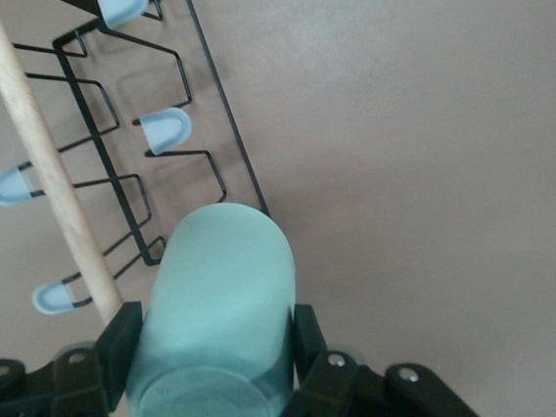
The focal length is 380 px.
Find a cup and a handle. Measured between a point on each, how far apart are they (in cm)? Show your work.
Cup: at (218, 299), depth ≈ 13.9 cm
Handle: at (26, 133), depth ≈ 17.9 cm
Gap in the image plane ≈ 11.5 cm
Depth gap = 17.9 − 13.9 = 4.0 cm
Straight-line distance = √(gap in the image plane² + depth gap²) = √(11.5² + 4.0²) = 12.2 cm
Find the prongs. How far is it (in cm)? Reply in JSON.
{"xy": [163, 131], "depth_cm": 20.0}
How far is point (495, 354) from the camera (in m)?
0.352
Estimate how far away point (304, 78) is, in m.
0.324
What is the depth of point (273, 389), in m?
0.121
